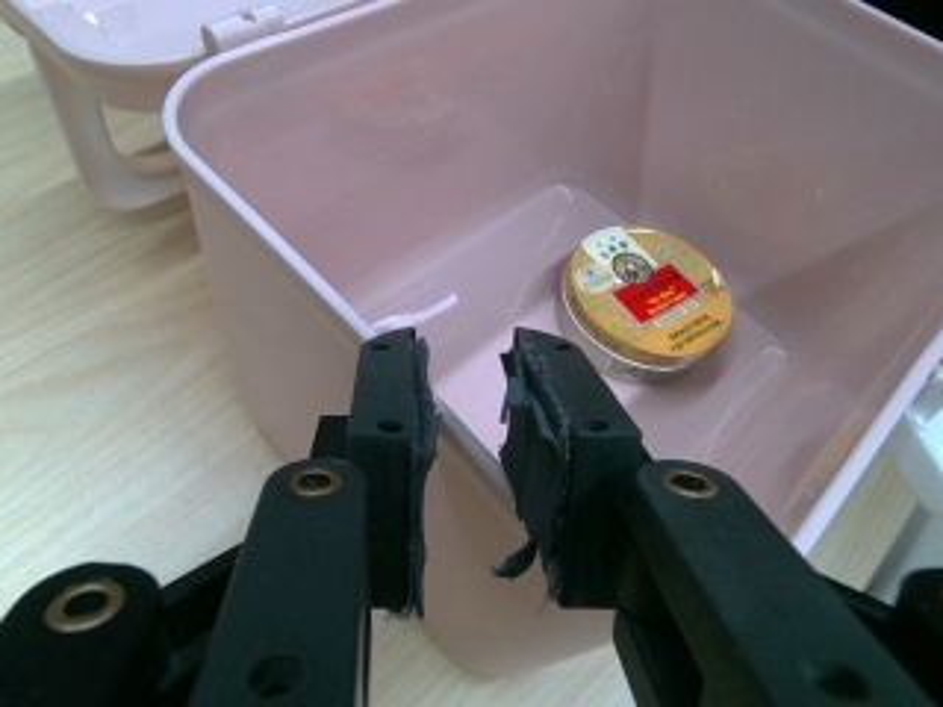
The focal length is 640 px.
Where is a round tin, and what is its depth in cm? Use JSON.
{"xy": [643, 293], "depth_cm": 26.1}
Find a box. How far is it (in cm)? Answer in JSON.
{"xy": [411, 145], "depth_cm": 23.5}
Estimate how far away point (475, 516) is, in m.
0.114
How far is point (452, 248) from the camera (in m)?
0.298
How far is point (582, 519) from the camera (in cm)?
7.9
